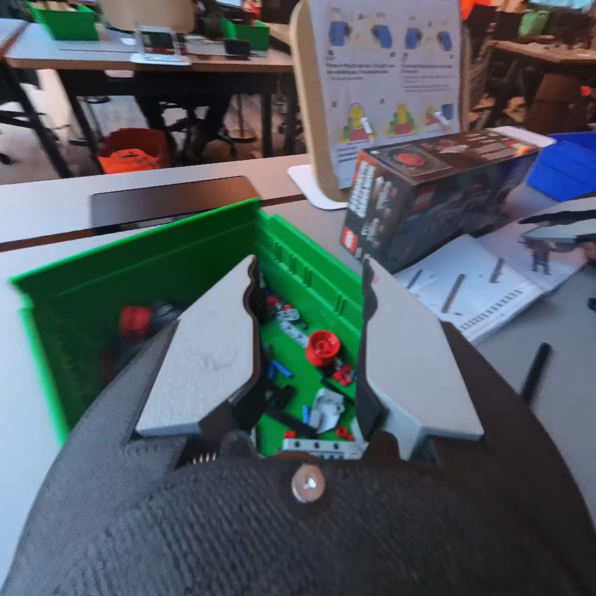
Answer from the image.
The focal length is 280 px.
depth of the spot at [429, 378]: 72 millimetres
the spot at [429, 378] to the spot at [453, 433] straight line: 14 millimetres
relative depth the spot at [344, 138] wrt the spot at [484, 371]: 298 millimetres
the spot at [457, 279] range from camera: 376 millimetres
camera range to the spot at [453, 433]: 61 millimetres
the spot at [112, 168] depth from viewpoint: 1570 millimetres
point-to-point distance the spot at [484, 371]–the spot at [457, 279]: 350 millimetres
